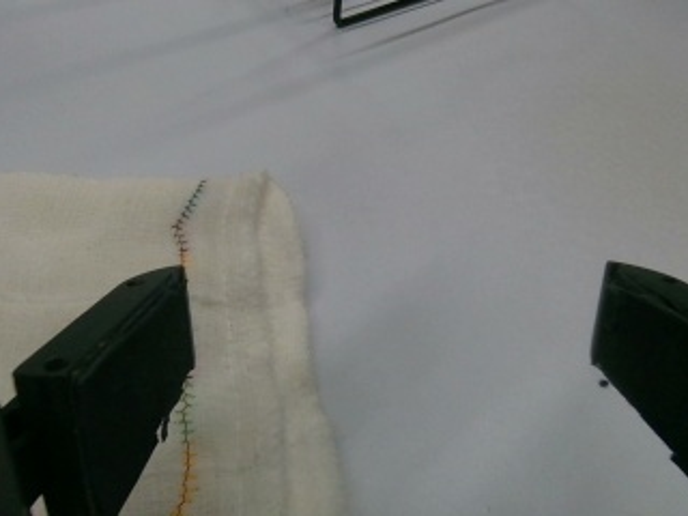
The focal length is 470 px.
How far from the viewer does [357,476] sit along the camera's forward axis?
13.0 cm

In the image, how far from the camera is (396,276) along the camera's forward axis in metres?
0.172

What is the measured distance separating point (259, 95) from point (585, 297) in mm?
169

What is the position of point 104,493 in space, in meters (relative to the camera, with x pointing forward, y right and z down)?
(0.061, -0.032, 0.031)

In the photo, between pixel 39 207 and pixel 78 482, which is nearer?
pixel 78 482

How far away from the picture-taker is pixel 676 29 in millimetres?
318

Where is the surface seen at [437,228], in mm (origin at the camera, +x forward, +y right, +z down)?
(187, 38, -12)

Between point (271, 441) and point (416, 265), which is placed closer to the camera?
point (271, 441)

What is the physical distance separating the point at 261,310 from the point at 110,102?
5.08 inches

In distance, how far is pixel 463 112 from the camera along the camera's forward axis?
235 millimetres

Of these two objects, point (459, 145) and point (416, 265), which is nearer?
point (416, 265)

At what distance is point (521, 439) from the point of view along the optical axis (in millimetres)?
141

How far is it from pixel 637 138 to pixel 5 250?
0.935ft

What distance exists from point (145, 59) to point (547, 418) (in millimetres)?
237

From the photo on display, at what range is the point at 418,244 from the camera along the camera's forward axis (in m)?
0.182

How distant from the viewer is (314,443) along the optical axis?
0.437 feet

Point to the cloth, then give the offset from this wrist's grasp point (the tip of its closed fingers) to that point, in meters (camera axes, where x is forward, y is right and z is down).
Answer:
(26, 267), offset (0.043, -0.117, -0.004)

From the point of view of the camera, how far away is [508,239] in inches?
7.41
